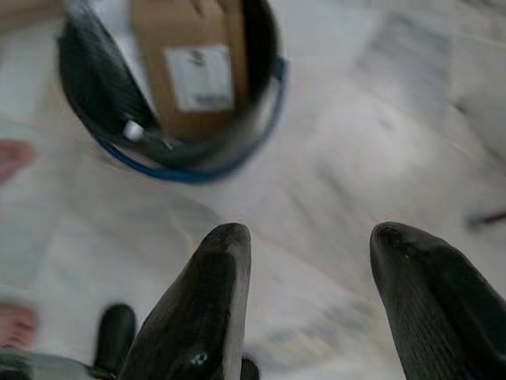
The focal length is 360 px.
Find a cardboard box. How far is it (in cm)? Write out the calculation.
Location: (191, 43)
Edges: (147, 71), (245, 63)
Size in pixels = sqrt((245 - 147)^2 + (71 - 63)^2) = 98 px
Physical size ≈ 13.8 cm
Distance = focal length * physical size / size in pixels = 360 * 13.8 / 98 = 50.7 cm
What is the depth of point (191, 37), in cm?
46.6
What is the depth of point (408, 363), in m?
0.08
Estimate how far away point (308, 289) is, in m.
0.65
